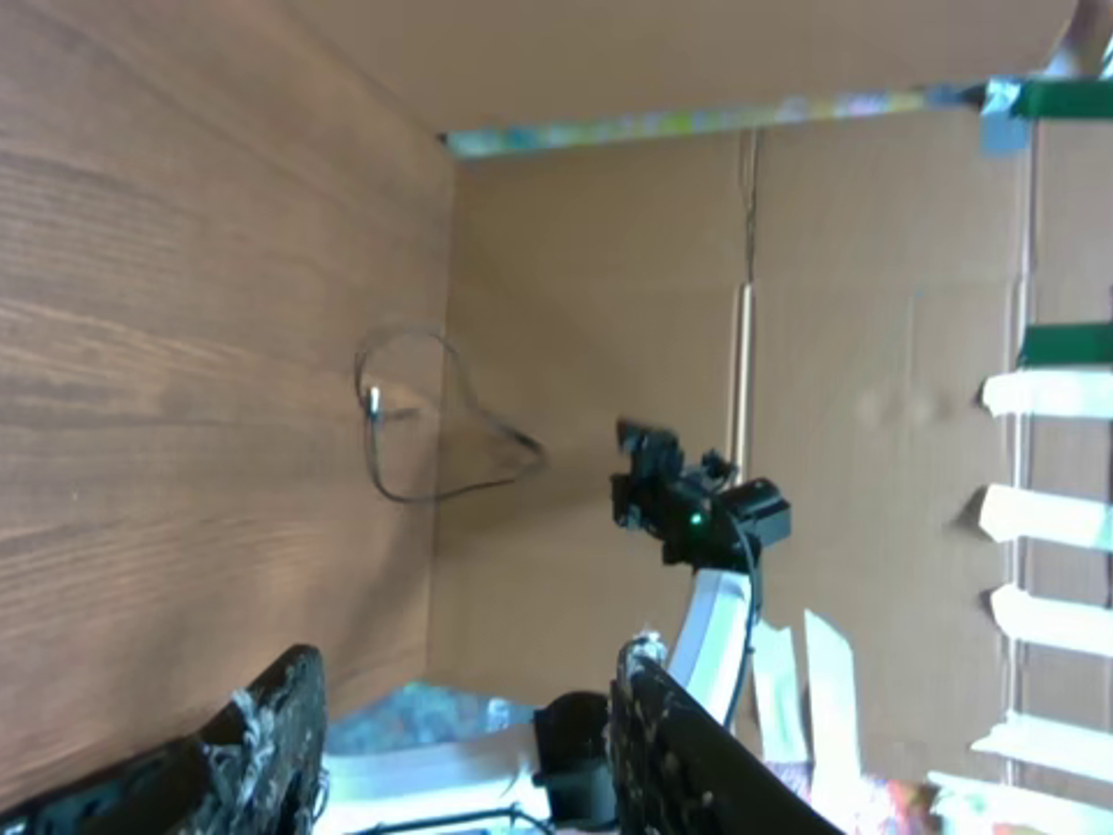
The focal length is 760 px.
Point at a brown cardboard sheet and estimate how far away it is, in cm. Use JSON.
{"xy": [490, 61], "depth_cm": 90.7}
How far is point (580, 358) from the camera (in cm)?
108.6
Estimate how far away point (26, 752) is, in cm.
56.1
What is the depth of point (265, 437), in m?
0.80
